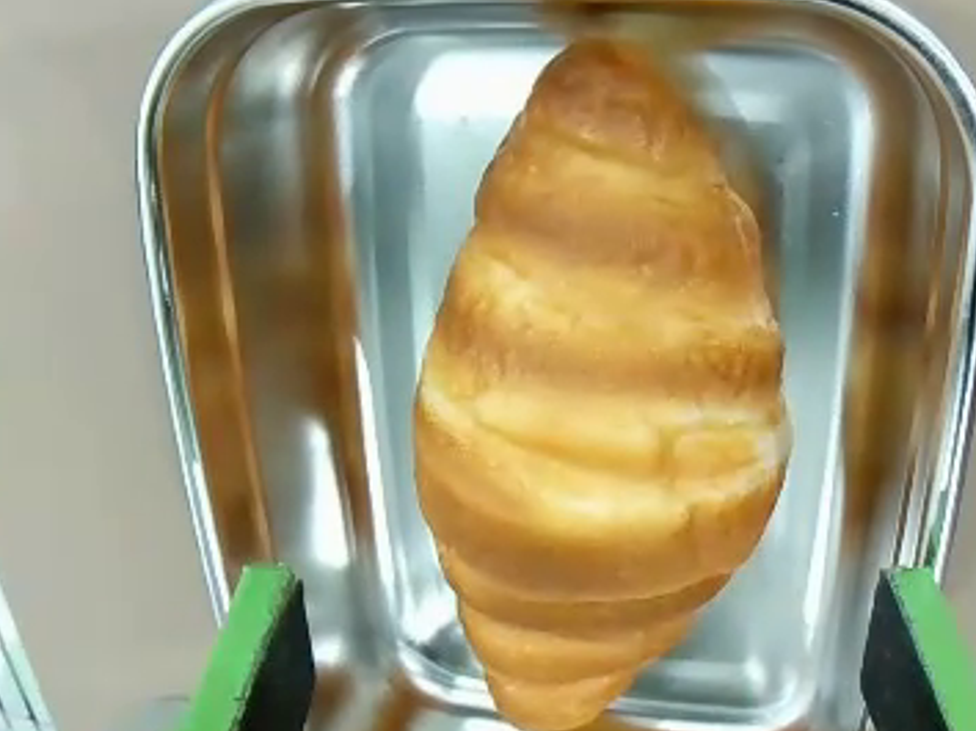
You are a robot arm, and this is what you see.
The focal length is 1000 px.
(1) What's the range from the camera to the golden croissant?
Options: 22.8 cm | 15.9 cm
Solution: 15.9 cm
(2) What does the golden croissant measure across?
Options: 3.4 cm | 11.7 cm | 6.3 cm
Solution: 6.3 cm
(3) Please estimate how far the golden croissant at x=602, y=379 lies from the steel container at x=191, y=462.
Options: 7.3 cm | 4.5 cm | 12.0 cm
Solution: 7.3 cm
